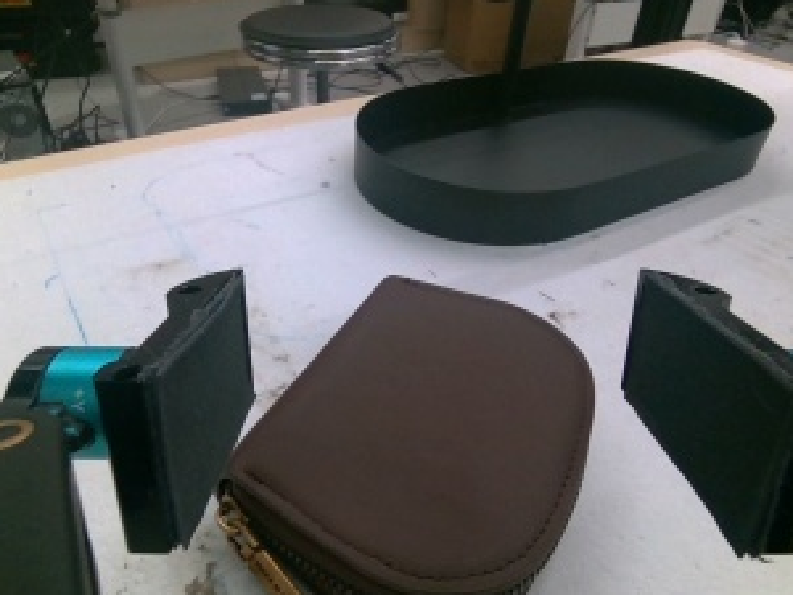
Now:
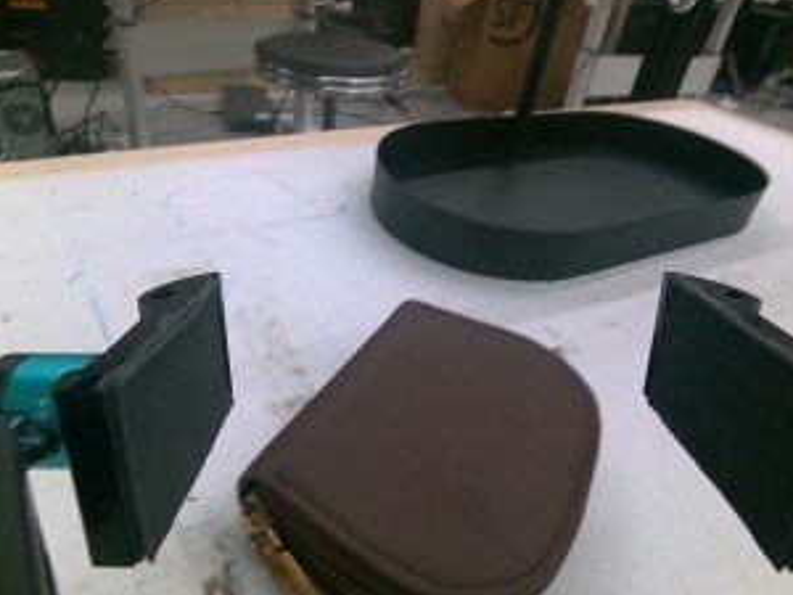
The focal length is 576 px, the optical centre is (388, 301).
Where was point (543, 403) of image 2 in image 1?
[531, 375]
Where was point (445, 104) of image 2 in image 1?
[443, 68]
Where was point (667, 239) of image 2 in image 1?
[667, 189]
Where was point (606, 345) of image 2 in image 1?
[604, 306]
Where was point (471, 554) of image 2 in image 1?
[455, 542]
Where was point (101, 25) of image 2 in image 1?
[87, 17]
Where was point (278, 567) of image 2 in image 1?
[258, 567]
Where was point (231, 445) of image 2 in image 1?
hidden
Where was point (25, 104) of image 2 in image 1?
[18, 105]
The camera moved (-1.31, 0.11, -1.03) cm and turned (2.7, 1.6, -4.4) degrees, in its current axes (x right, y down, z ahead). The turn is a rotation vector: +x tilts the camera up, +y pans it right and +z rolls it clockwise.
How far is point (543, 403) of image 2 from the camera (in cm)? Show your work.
Same point in image 1: (531, 375)
Lens distortion: small
With the camera's turn undone = (531, 375) rotated by (-2.7, -1.6, 4.4) degrees = (508, 412)
Parallax in x = 508 - 543 = -35 px
Pixels from centre = 508 - 388 = 120 px
Depth = (focal length · move right - pixels from centre · move ahead) / parallax = (576 · (-1.31) - 120 · (-1.03)) / (-35) = (-754.56 - (-123.6)) / (-35) = -630.96 / (-35) = 18.0 cm
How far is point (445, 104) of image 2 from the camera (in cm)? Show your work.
Same point in image 1: (443, 68)
Lens distortion: small
With the camera's turn undone = (443, 68) rotated by (-2.7, -1.6, 4.4) degrees = (442, 104)
Parallax in x = 442 - 445 = -3 px, too small to triangulate
Estimated depth ≈ 279.1 cm
